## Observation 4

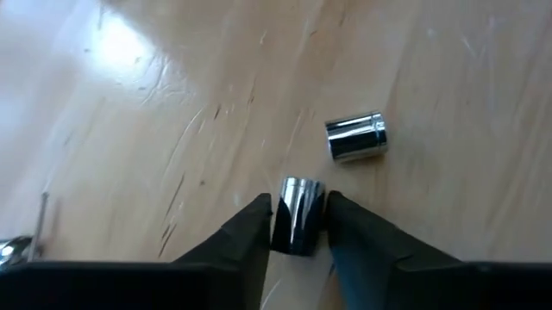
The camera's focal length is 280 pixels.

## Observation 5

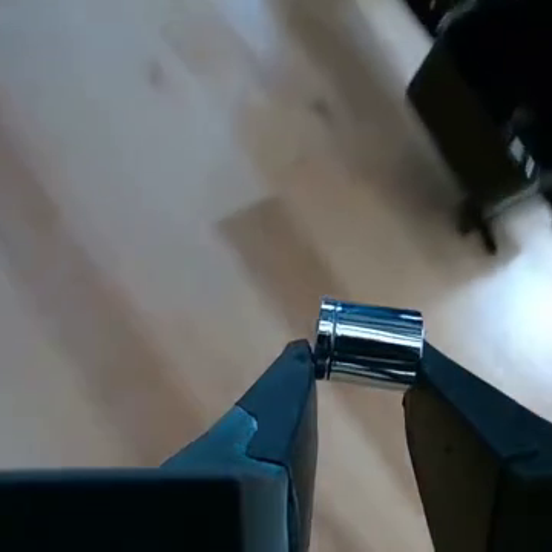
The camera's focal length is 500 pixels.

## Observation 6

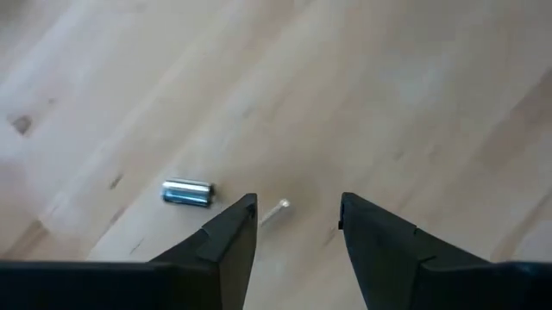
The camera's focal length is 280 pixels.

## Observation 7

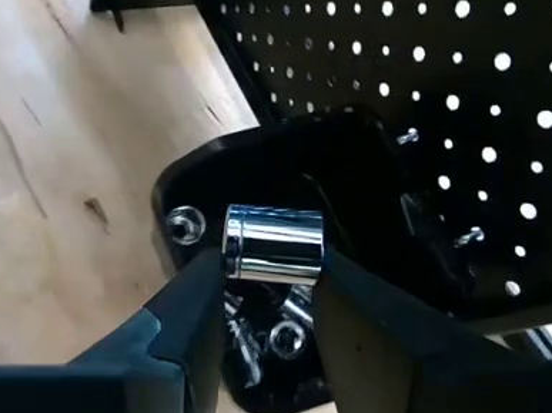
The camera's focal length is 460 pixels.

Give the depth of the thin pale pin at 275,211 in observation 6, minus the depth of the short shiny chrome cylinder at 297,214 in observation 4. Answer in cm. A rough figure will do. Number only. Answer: 8
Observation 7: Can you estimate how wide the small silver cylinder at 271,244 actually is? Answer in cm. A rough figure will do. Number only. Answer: 2
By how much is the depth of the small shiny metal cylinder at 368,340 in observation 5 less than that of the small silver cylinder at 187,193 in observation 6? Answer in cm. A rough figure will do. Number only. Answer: 8
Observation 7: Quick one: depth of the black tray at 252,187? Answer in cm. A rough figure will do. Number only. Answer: 21
